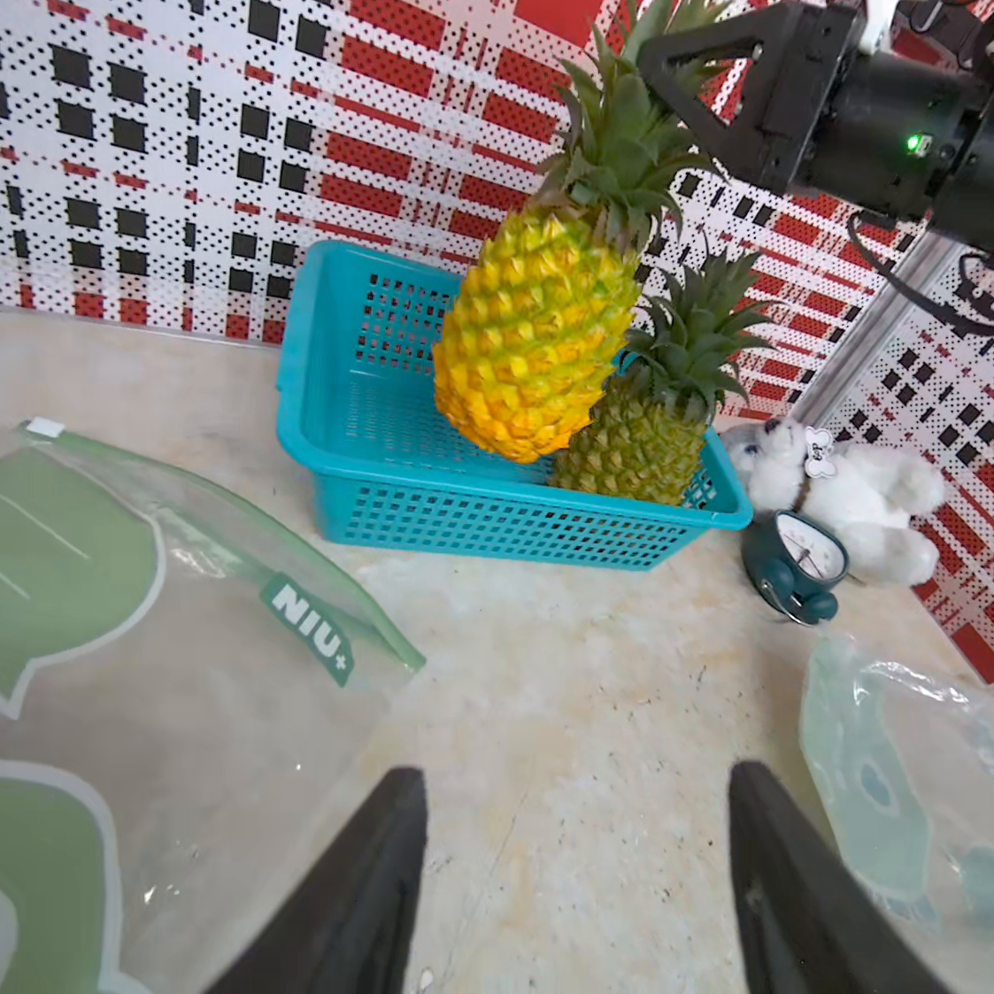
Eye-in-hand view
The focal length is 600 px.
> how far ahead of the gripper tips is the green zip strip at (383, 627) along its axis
23 centimeters
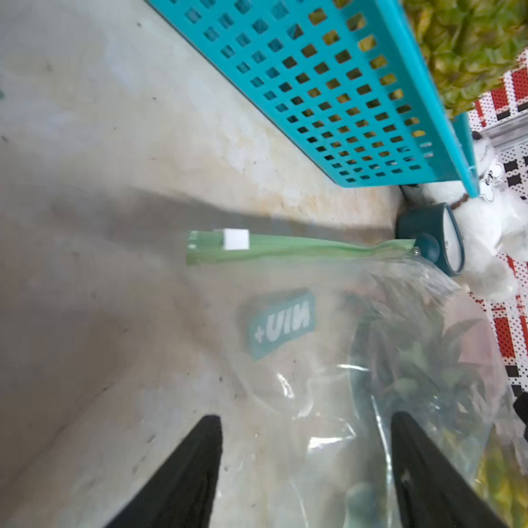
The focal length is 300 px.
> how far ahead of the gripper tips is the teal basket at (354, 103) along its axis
13 centimeters
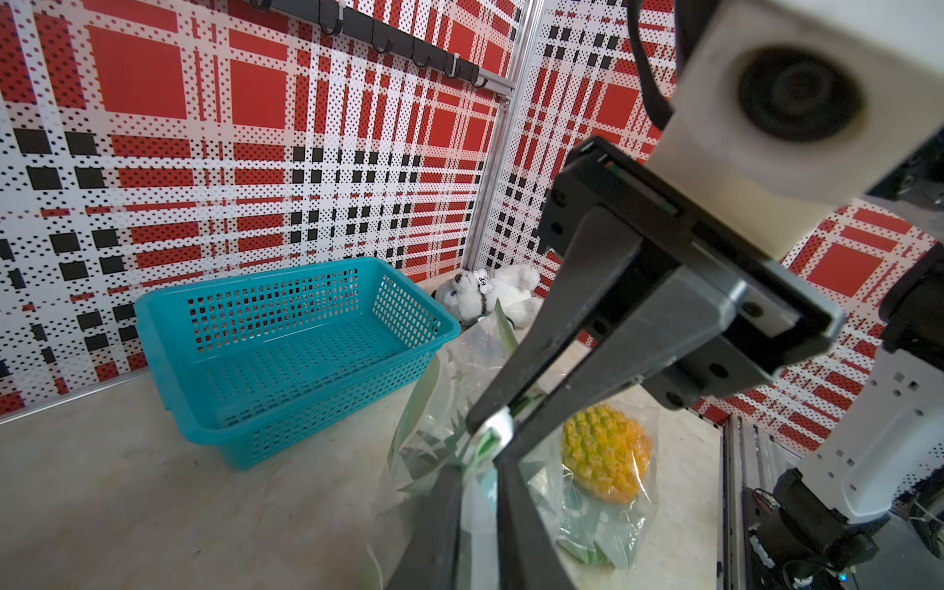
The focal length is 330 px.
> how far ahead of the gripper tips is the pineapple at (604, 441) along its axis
24 centimeters
